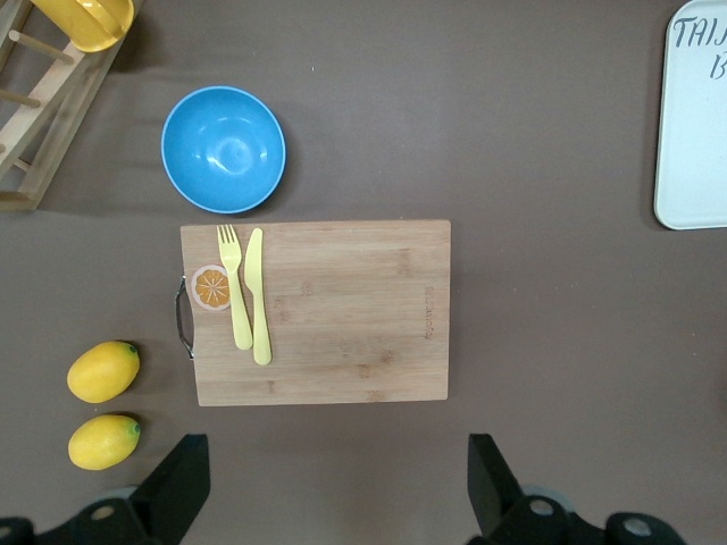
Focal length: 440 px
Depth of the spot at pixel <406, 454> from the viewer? Close to 24.0 in.
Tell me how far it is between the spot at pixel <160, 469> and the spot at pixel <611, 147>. approx 23.6 in
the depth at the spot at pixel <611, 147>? It's roughly 21.5 in from the lens.
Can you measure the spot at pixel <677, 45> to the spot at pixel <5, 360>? That's roughly 36.6 in.
